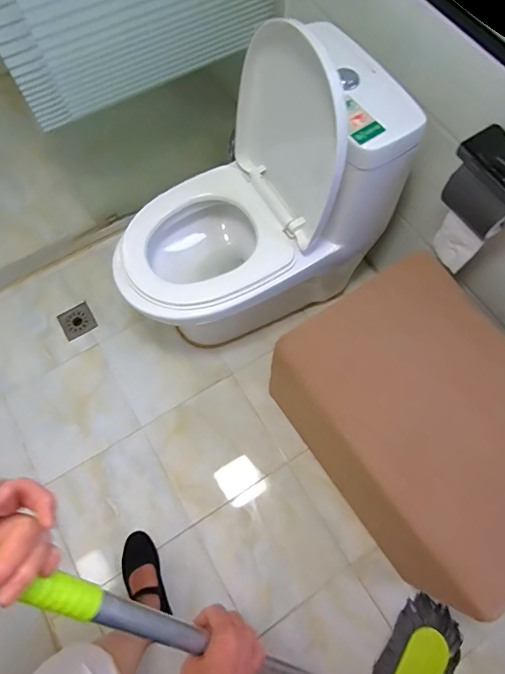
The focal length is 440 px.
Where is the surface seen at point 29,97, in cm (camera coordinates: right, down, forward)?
(-51.1, -54.9, 100.0)

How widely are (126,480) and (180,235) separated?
0.682 metres

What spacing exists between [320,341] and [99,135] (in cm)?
111.1

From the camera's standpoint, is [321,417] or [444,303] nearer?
[444,303]

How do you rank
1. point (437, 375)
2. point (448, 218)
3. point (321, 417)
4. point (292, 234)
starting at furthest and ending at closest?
point (321, 417)
point (437, 375)
point (292, 234)
point (448, 218)

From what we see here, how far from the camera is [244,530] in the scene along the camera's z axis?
117.1 centimetres

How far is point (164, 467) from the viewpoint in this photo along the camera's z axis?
4.023 feet

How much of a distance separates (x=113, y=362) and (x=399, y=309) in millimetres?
850

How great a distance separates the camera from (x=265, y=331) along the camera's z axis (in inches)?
53.49

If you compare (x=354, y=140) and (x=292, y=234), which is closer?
(x=354, y=140)

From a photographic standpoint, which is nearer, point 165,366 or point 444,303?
point 444,303

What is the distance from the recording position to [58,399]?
1.308 m

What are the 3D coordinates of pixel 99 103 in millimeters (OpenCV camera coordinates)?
(-385, -587, 1096)

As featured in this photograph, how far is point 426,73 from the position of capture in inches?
39.69

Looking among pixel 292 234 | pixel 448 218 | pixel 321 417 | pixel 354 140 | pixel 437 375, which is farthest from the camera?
pixel 321 417

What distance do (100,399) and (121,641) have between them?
617 mm

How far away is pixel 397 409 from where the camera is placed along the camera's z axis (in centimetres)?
121.4

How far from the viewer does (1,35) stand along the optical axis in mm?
864

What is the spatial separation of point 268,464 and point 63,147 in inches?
51.41

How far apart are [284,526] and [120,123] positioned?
1455mm

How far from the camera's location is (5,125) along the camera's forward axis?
160.1 cm

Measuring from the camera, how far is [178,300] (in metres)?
1.024

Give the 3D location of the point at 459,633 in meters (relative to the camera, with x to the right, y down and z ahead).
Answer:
(0.509, 0.726, 1.086)
